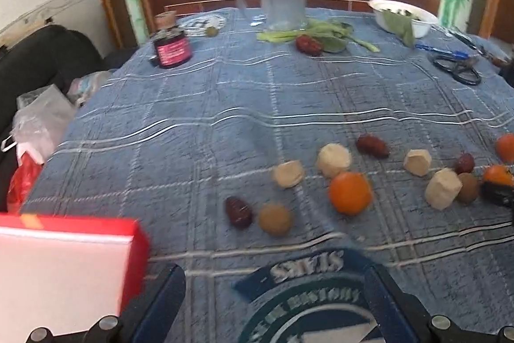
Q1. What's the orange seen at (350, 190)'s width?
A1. It measures about 3.1 cm.

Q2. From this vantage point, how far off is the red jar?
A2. 36.6 cm.

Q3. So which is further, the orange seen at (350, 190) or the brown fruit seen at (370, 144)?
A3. It would be the brown fruit.

